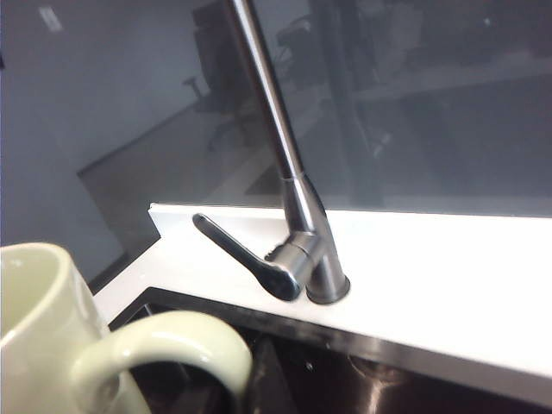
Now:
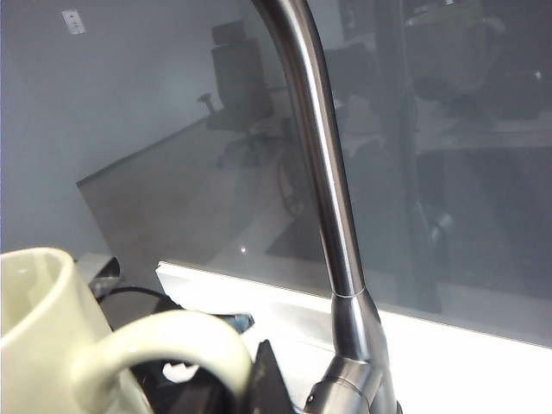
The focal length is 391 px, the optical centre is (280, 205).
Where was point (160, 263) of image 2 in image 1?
[152, 205]
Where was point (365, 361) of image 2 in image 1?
[310, 232]
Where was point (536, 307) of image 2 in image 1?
[445, 181]
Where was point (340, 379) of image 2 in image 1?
[290, 244]
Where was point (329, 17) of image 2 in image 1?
out of view
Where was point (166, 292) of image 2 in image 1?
[159, 231]
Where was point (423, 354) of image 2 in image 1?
[366, 239]
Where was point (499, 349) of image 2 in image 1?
[421, 221]
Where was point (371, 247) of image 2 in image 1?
[318, 154]
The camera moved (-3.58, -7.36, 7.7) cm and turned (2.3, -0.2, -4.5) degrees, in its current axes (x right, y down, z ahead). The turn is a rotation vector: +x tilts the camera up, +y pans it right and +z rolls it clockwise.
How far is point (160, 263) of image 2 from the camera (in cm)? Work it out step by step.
In image 1: (152, 205)
Lens distortion: small
Corrected for the turn = (152, 205) rotated by (-2.3, 0.2, 4.5) degrees = (153, 211)
Shift in y = 211 - 263 = -52 px
Pixels from centre = 211 - 205 = 6 px
Depth = (focal length * move down - pixels from centre * move ahead) / shift = (391 * (-7.36) - 6 * 7.7) / (-52) = (-2877.76 - 46.2) / (-52) = -2923.96 / (-52) = 56.2 cm
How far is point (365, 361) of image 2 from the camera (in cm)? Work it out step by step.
In image 1: (310, 232)
Lens distortion: small
Corrected for the turn = (310, 232) rotated by (-2.3, 0.2, 4.5) degrees = (309, 250)
Shift in y = 250 - 361 = -111 px
Pixels from centre = 250 - 205 = 45 px
Depth = (focal length * move down - pixels from centre * move ahead) / shift = (391 * (-7.36) - 45 * 7.7) / (-111) = (-2877.76 - 346.5) / (-111) = -3224.26 / (-111) = 29.0 cm
